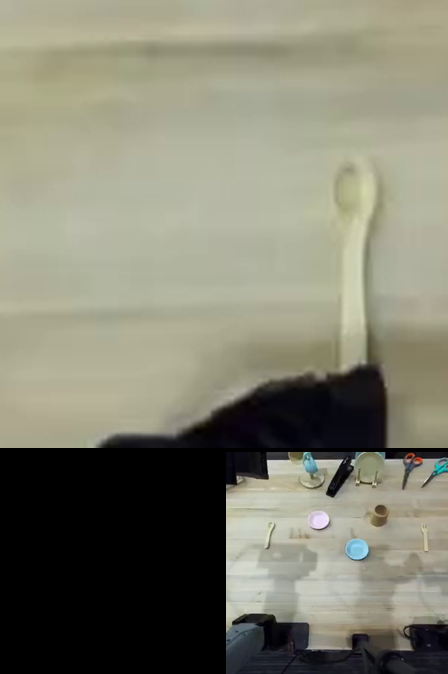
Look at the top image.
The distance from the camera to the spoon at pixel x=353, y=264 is 0.522 m.
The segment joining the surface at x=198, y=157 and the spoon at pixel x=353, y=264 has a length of 0.097 m.
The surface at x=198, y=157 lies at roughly 0.547 m from the camera.
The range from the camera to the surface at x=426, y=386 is 0.505 m.
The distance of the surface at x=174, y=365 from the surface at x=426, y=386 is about 0.125 m.
